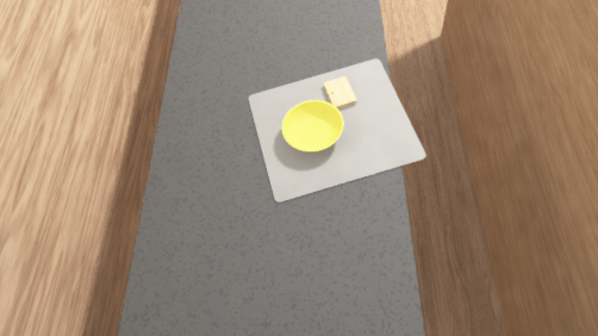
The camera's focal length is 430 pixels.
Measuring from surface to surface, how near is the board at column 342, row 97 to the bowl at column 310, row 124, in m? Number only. 0.014
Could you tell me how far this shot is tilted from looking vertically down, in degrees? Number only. 31
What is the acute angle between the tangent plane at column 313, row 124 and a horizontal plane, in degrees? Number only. 1
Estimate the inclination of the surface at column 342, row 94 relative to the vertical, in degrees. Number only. 90
